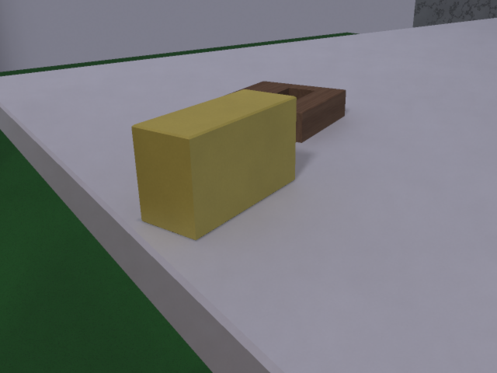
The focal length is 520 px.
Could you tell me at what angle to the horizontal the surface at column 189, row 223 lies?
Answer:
Approximately 90°.
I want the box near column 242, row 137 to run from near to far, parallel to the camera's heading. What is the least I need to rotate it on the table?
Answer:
Approximately 36°.
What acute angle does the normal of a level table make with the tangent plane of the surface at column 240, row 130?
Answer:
Approximately 0°.
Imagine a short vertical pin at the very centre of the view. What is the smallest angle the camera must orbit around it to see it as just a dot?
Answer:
Approximately 67°.
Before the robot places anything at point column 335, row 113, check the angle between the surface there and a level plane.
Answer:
Approximately 90°.
